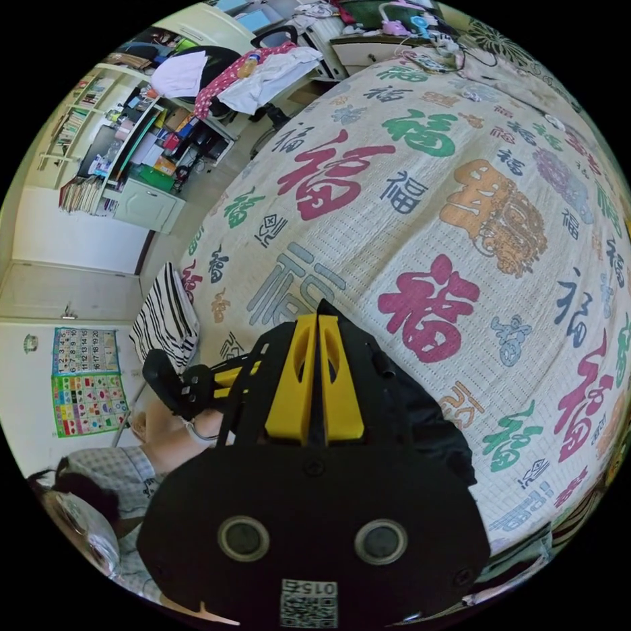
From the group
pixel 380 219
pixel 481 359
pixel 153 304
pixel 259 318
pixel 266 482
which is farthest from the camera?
pixel 153 304

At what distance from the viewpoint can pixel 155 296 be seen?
38.9cm

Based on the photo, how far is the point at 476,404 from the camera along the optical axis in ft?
0.541

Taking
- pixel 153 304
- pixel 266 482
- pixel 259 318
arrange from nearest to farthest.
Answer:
pixel 266 482 < pixel 259 318 < pixel 153 304

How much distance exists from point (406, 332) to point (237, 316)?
0.273 metres

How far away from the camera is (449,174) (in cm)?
18.5

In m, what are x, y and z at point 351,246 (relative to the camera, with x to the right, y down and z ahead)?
(0.049, -0.093, 0.243)

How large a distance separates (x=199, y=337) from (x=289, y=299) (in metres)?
0.250

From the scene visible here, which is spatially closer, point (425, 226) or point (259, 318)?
point (425, 226)

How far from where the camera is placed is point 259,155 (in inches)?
14.54

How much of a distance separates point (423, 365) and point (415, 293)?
86mm

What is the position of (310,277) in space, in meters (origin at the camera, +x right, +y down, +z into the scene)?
(-0.008, -0.054, 0.266)

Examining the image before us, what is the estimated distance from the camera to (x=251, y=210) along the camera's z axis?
13.01 inches

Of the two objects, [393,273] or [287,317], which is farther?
[287,317]

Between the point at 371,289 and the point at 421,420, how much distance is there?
0.566 feet

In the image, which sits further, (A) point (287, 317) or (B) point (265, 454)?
(A) point (287, 317)

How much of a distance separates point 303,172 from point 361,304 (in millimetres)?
271

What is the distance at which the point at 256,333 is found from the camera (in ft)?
0.986

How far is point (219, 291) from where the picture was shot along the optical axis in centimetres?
34.8

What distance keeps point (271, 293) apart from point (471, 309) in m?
0.279

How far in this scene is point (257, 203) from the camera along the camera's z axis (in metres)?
0.327

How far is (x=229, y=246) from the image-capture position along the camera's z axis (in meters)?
0.345

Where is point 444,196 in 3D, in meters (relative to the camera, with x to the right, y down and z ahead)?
(0.171, -0.158, 0.188)
